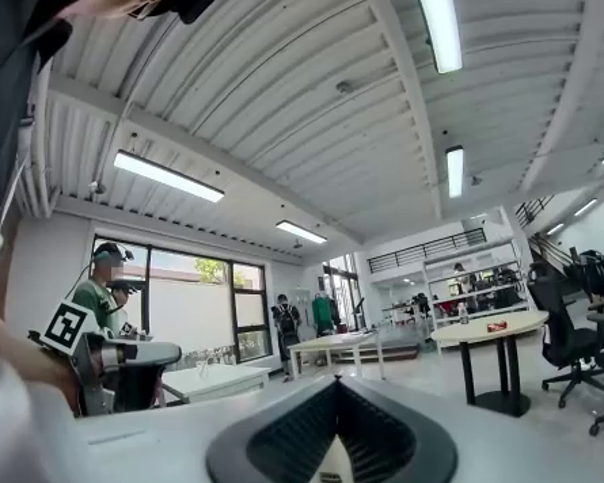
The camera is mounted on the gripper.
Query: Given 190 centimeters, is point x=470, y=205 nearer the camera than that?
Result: no
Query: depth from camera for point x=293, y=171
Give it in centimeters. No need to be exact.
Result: 261 centimeters
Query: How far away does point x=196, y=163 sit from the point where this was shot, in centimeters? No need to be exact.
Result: 225 centimeters
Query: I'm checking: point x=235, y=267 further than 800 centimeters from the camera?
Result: no
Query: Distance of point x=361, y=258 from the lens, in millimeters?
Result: 6047 millimeters
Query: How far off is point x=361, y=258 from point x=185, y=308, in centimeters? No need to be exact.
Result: 480 centimeters
